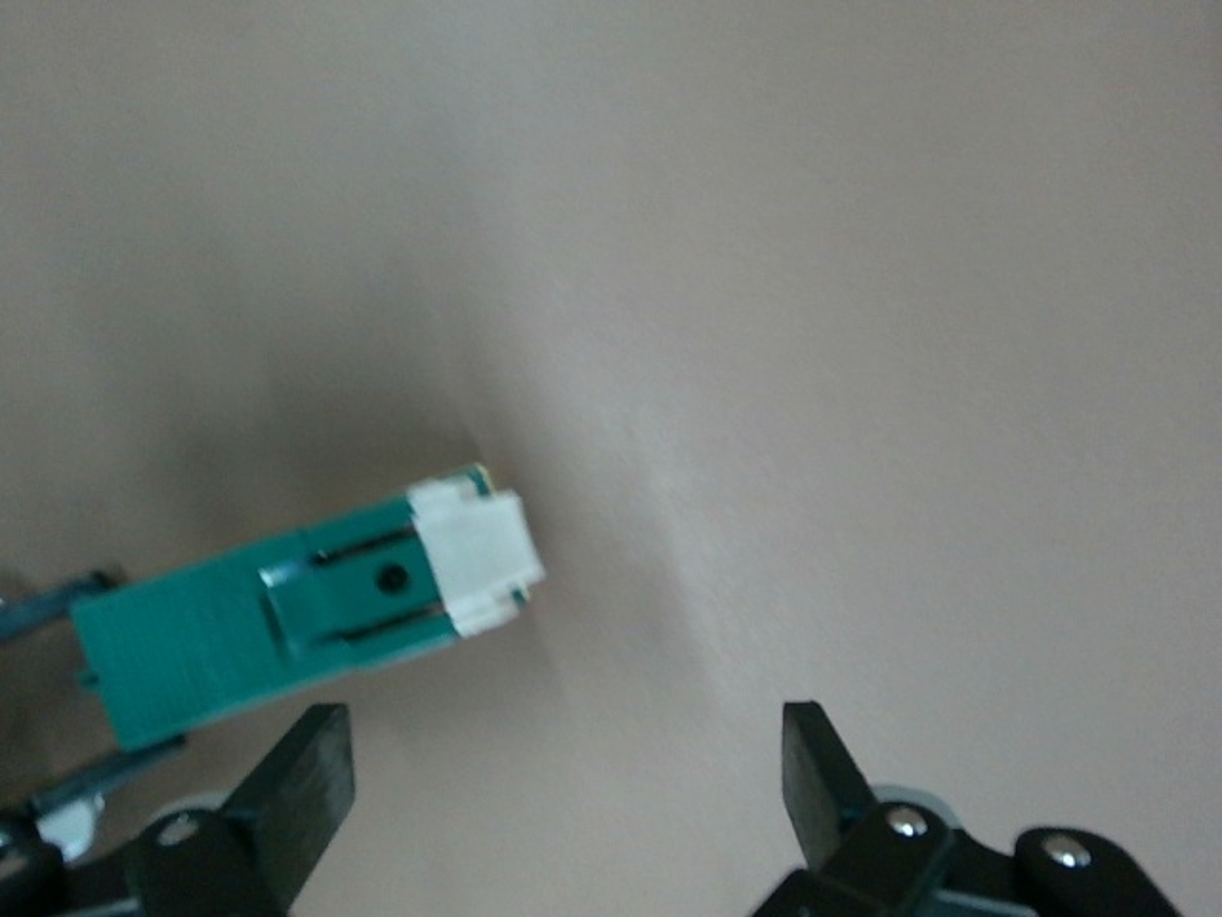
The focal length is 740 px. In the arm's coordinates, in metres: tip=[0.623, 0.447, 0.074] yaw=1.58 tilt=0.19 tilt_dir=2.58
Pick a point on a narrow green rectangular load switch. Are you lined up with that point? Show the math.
Narrow green rectangular load switch: at (426, 568)
Where the gripper would land: (556, 650)
Gap right in the image ≈ -0.036 m
Gap up in the image ≈ 0.033 m
Image right, in the arm's axes = (cos(yaw), sin(yaw)) = (cos(1.58), sin(1.58)) = (-0.009, 1.000)
Image up, in the arm's axes = (-sin(yaw), cos(yaw)) = (-1.000, -0.009)
Move = gap right × image right + gap up × image up = -0.036 × (-0.009, 1.000) + 0.033 × (-1.000, -0.009) = (-0.033, -0.036) m
Target = tip + move = (0.623, 0.447) + (-0.033, -0.036) = (0.590, 0.411) m
Distance to move = √((-0.033)² + (-0.036)²) = 0.049 m
Lined up (within 0.02 m)? 0.049 ≥ 0.02, so no
